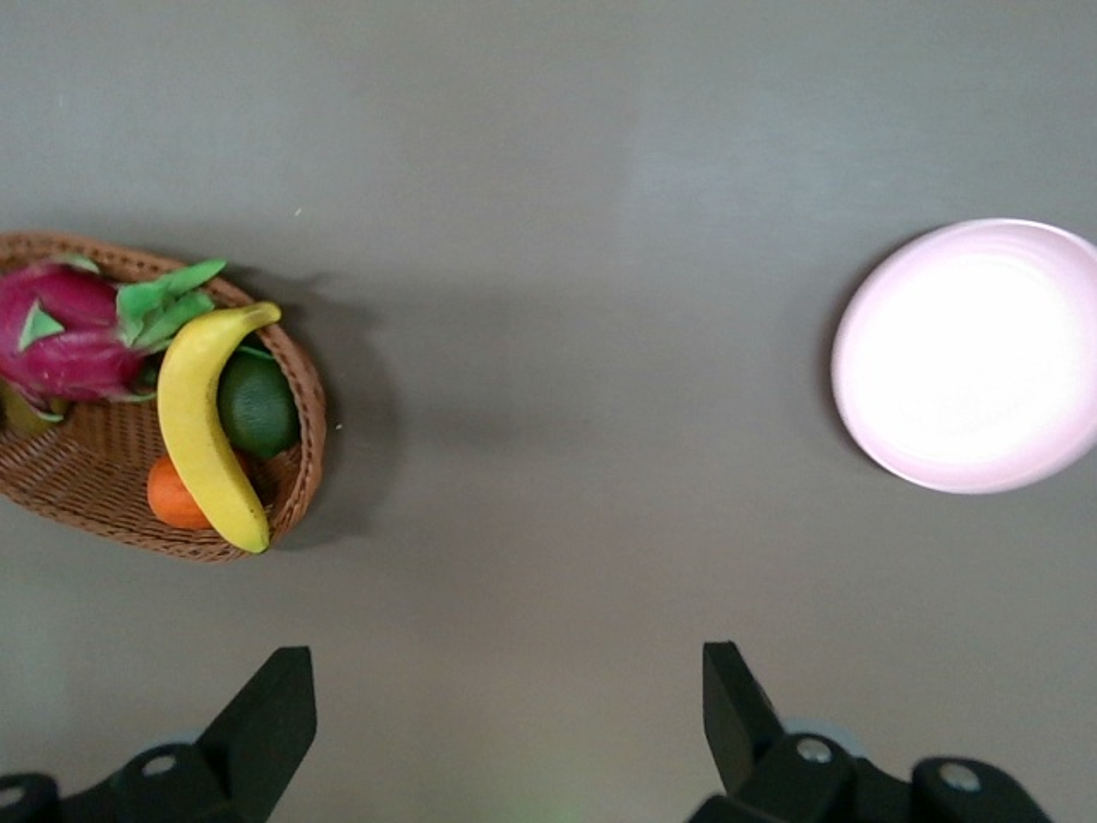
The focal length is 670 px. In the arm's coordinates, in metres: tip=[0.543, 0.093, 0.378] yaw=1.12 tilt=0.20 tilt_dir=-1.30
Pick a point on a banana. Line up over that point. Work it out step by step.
Banana: pixel (196, 441)
Spot straight below the gripper: (607, 372)
Error right in the image ≈ -0.288 m
Error up in the image ≈ -0.035 m
Image right, in the arm's axes = (cos(yaw), sin(yaw)) = (cos(1.12), sin(1.12)) = (0.436, 0.900)
Image up, in the arm's axes = (-sin(yaw), cos(yaw)) = (-0.900, 0.436)
Move = error right × image right + error up × image up = -0.288 × (0.436, 0.900) + (-0.035) × (-0.900, 0.436) = (-0.094, -0.274) m
Goal = tip + move = (0.543, 0.093) + (-0.094, -0.274) = (0.449, -0.181) m
Length of the move = √((-0.094)² + (-0.274)²) = 0.290 m
Lined up before the move (within 0.02 m)? 0.290 ≥ 0.02, so no
